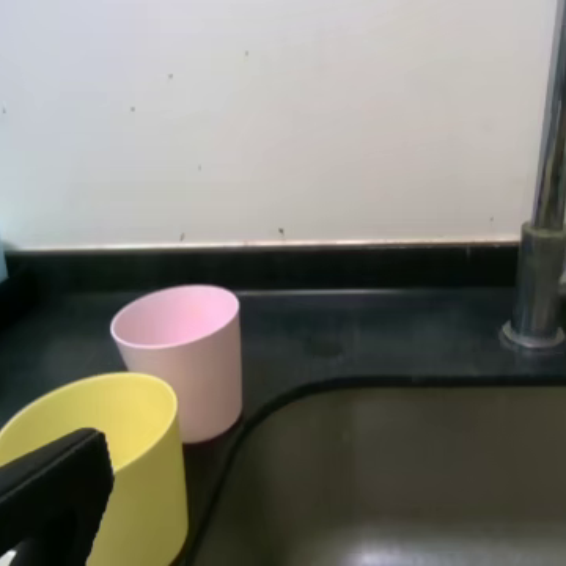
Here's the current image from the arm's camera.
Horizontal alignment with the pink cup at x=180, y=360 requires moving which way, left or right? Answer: left
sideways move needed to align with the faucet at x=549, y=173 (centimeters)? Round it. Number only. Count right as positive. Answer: +13
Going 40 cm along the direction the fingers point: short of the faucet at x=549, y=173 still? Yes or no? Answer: No.
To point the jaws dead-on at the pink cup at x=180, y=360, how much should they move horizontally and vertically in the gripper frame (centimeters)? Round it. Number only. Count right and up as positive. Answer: (-10, -10)
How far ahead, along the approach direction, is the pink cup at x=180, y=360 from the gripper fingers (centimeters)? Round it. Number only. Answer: 16
